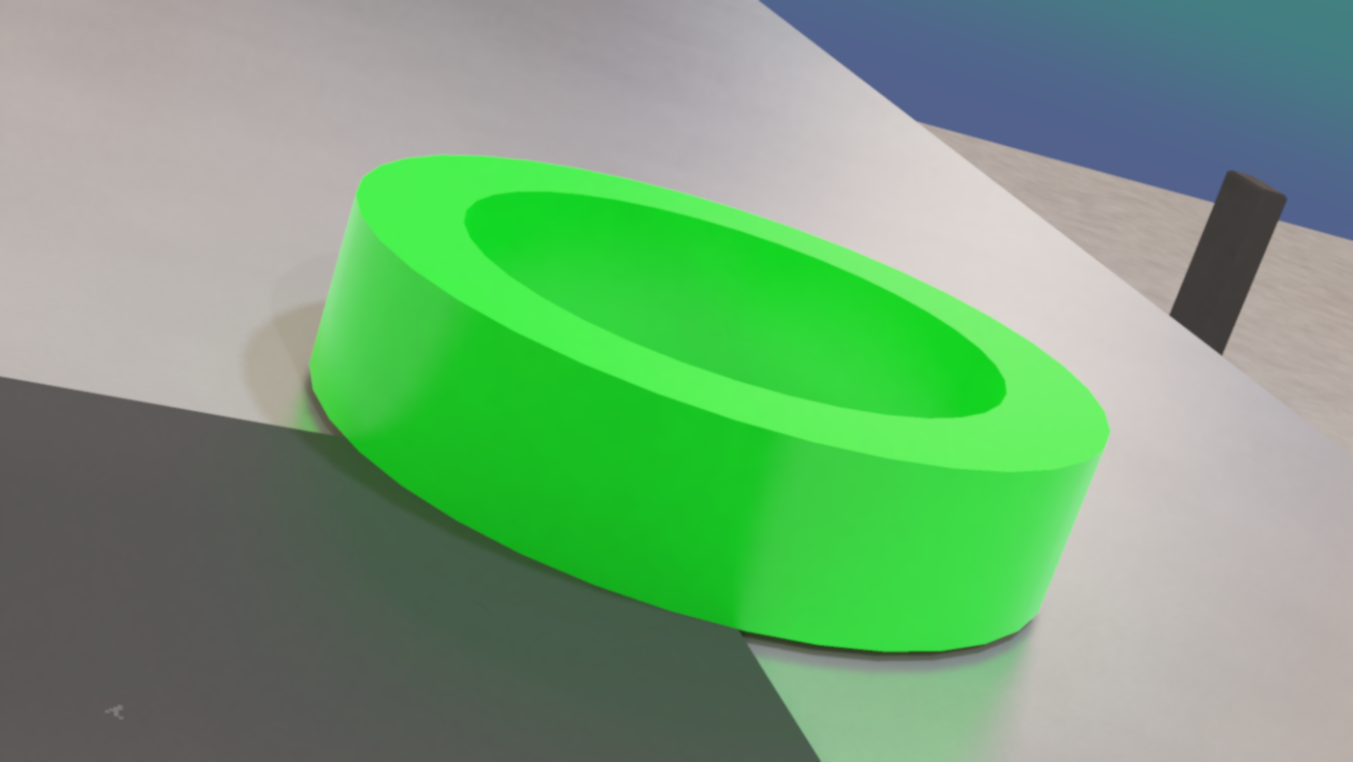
**What depth does the camera see the spot at <876, 389> at?
[a] 16.4 cm
[b] 58.2 cm
[c] 30.9 cm**
c

**What distance separates the spot at <656, 554> from the camera?
[a] 43.9 cm
[b] 12.3 cm
[c] 82.9 cm
[d] 23.3 cm**
d

**In terms of distance to the camera, which is greater: the spot at <1046, 518> or the spot at <1332, 507>?
[a] the spot at <1046, 518>
[b] the spot at <1332, 507>**
b

